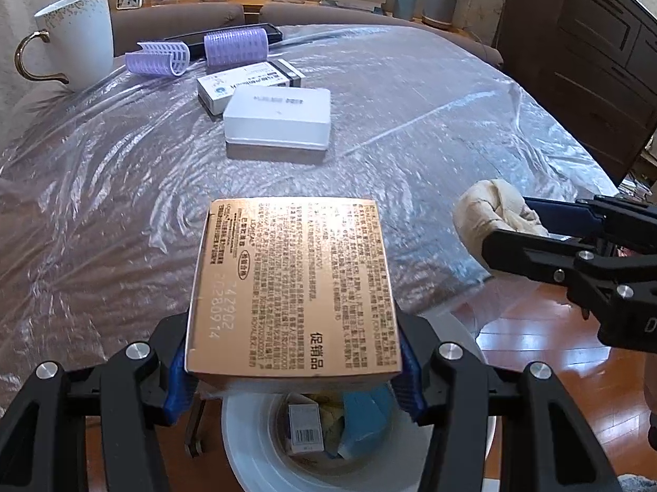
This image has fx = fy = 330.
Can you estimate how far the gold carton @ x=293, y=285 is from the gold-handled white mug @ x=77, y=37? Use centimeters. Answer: Around 35.0 centimeters
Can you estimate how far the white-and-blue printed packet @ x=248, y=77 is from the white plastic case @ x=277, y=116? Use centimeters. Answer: Around 8.4 centimeters
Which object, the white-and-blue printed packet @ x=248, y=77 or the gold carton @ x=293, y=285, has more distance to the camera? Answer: The white-and-blue printed packet
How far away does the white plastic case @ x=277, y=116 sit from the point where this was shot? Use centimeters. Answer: Around 22.6 centimeters
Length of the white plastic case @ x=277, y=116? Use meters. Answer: Around 0.078 meters
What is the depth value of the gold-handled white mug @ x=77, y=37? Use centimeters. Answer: Around 25.0 centimeters
